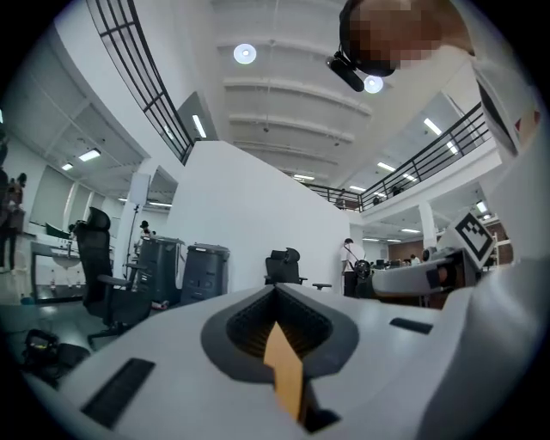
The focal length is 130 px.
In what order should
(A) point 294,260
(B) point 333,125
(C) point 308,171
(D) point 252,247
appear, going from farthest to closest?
(C) point 308,171, (B) point 333,125, (D) point 252,247, (A) point 294,260

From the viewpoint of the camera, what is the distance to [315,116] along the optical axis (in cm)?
417.0

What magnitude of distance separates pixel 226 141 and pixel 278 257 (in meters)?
5.05

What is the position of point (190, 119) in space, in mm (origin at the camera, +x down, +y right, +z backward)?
(-3665, -3047, -3452)

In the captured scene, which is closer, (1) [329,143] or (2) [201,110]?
(2) [201,110]

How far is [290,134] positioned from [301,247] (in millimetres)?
5110

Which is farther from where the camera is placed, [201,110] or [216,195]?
[201,110]

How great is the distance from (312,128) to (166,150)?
5066 millimetres

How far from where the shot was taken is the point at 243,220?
2.44 m

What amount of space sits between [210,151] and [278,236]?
101.10 inches

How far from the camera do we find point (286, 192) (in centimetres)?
270.5

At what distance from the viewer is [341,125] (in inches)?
170.86

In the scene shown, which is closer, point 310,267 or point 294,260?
point 294,260

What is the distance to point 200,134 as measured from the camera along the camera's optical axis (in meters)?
4.23

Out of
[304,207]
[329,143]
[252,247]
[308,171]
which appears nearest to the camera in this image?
[252,247]

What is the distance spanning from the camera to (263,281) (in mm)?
2218

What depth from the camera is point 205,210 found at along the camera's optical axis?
2.38m

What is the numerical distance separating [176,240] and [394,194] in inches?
259.04

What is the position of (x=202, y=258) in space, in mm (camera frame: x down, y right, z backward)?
(498, -954, -1538)

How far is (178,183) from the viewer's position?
2.45 m

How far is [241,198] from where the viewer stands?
8.300ft

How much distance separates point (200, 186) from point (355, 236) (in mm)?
6043

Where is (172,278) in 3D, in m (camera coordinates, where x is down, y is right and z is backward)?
(0.869, -1.544, -1.553)
